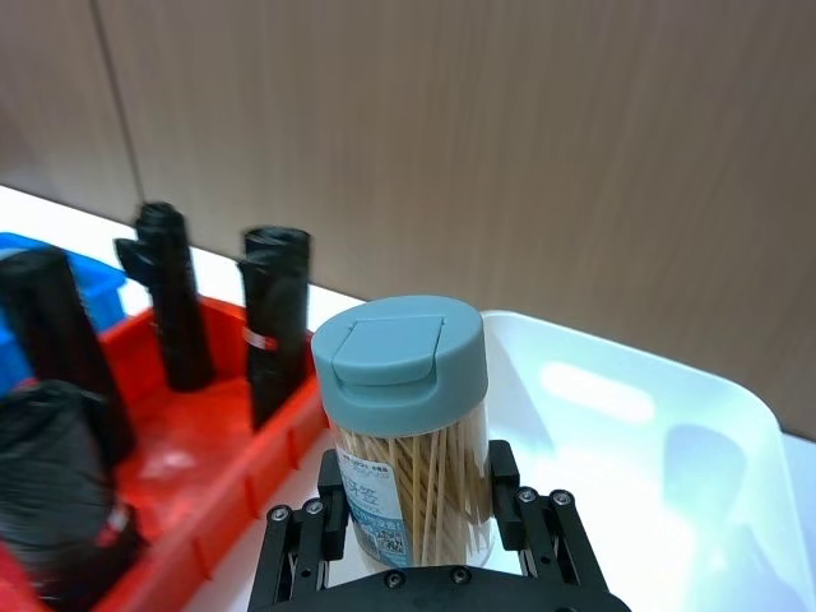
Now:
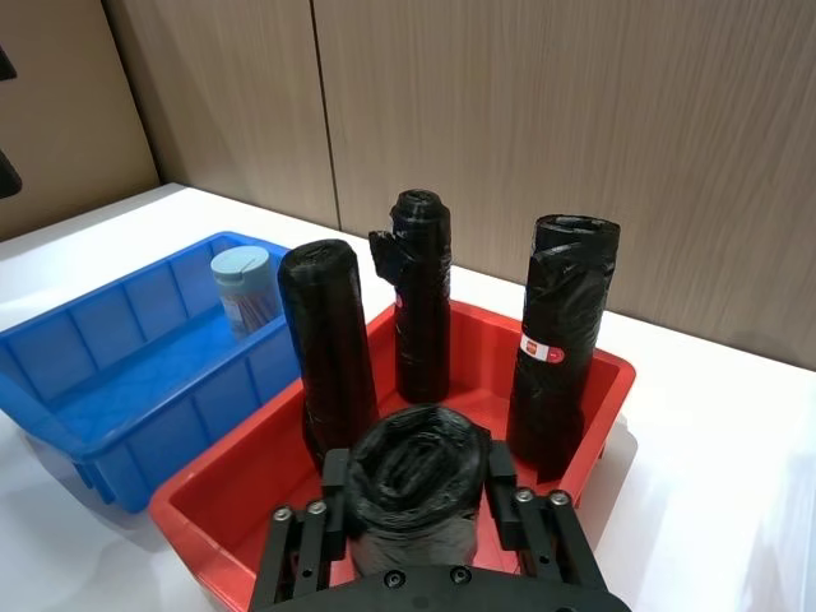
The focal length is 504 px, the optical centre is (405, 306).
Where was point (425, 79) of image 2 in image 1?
[207, 95]
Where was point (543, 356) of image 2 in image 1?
[261, 344]
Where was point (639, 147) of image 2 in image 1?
[381, 167]
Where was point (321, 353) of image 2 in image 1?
[43, 348]
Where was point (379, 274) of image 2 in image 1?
[128, 277]
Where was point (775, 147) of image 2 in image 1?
[472, 173]
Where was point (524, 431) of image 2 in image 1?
[258, 409]
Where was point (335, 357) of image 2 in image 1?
[59, 351]
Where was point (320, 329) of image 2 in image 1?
[37, 326]
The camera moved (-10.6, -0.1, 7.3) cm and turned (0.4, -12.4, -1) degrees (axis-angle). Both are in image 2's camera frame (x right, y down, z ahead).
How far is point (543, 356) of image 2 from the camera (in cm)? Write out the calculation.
Same point in image 1: (261, 344)
Lens distortion: small
Corrected for the turn = (261, 344) rotated by (-0.4, 12.4, 1) degrees = (373, 345)
Shift in x = 373 - 543 = -170 px
Pixels from centre = 373 - 405 = -32 px
Depth = (focal length × move right - pixels from centre × move ahead) / shift = (504 × (-10.6) - (-32) × 7.3) / (-170) = (-5342.4 - (-233.6)) / (-170) = -5108.8 / (-170) = 30.1 cm
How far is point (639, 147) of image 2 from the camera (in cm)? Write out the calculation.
Same point in image 1: (381, 167)
Lens distortion: small
Corrected for the turn = (381, 167) rotated by (-0.4, 12.4, 1) degrees = (493, 169)
Shift in x = 493 - 639 = -146 px
Pixels from centre = 493 - 405 = 88 px
Depth = (focal length × move right - pixels from centre × move ahead) / shift = (504 × (-10.6) - 88 × 7.3) / (-146) = (-5342.4 - 642.4) / (-146) = -5984.8 / (-146) = 41.0 cm
